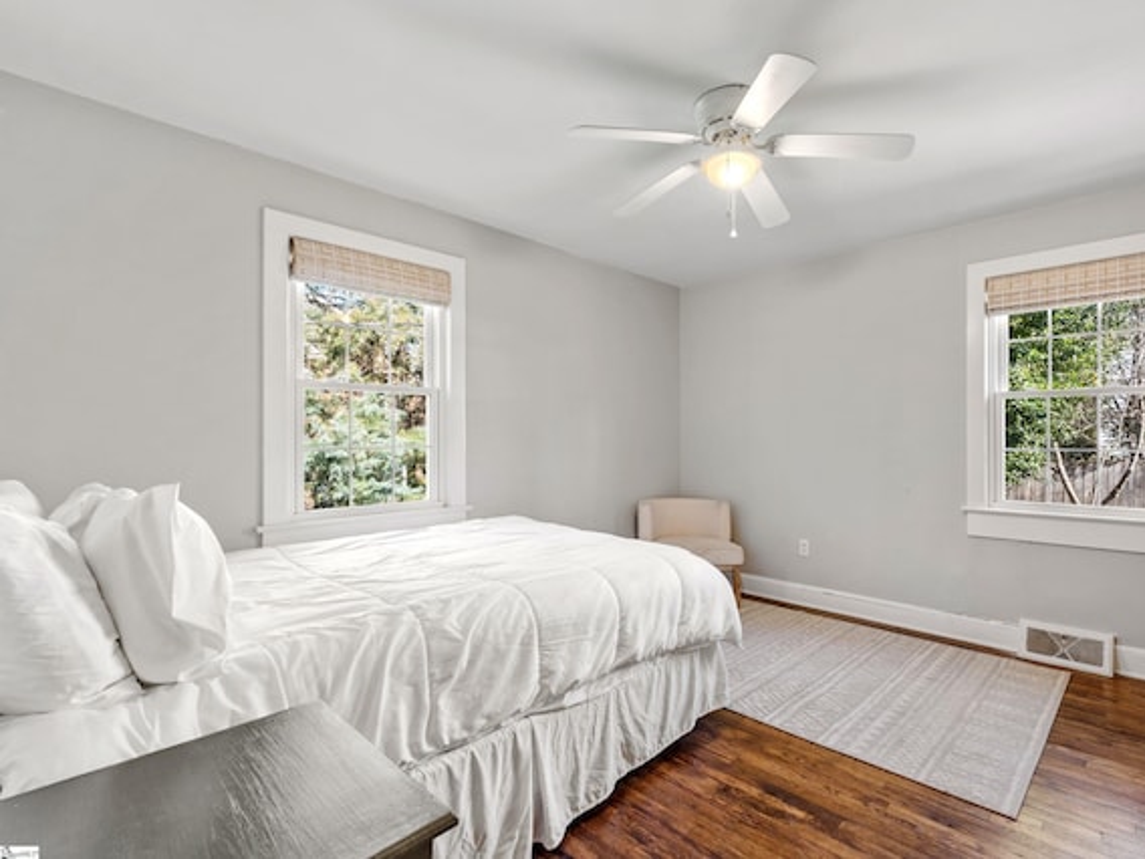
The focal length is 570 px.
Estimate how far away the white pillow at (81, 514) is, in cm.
153.7
